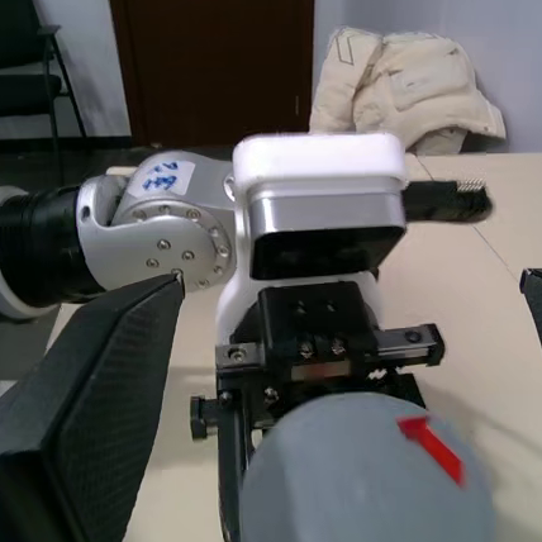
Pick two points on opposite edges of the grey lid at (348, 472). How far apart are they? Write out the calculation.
Actual size ≈ 4.9 cm
Endpoints: (247, 472), (483, 472)
Size in the image = 483 - 247 = 236 px
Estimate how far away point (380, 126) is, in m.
1.149
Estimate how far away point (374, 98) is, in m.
1.163
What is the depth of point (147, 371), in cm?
8.2
